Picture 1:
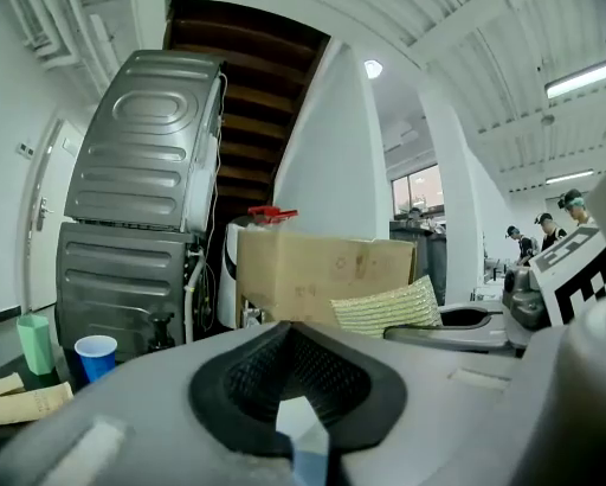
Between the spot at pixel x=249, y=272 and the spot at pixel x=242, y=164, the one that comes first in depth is the spot at pixel x=249, y=272.
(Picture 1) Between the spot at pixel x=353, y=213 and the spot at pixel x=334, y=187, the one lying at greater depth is the spot at pixel x=334, y=187.
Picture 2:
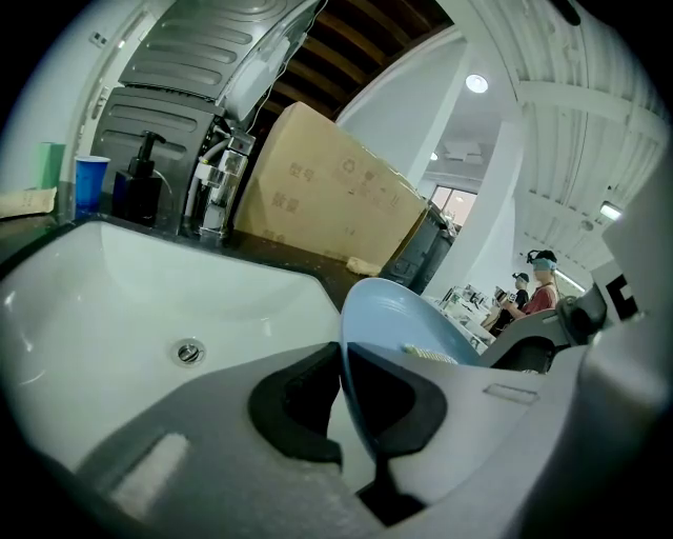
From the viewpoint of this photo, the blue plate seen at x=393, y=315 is seventeen centimetres away.
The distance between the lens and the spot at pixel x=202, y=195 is forty-six centimetres.
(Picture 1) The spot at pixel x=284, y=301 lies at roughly thirty-nine centimetres from the camera.
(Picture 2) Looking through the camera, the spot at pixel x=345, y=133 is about twenty-nine centimetres away.
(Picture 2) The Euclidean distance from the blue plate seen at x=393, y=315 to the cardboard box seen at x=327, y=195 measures thirty-one centimetres.
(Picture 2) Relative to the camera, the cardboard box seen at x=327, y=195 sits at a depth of thirty-six centimetres.
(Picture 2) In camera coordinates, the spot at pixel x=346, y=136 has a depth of thirty centimetres.
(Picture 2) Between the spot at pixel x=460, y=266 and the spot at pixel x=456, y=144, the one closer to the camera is the spot at pixel x=460, y=266.
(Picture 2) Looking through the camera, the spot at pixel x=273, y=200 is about thirty-two centimetres away.
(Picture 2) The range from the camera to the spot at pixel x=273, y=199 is thirty-two centimetres.
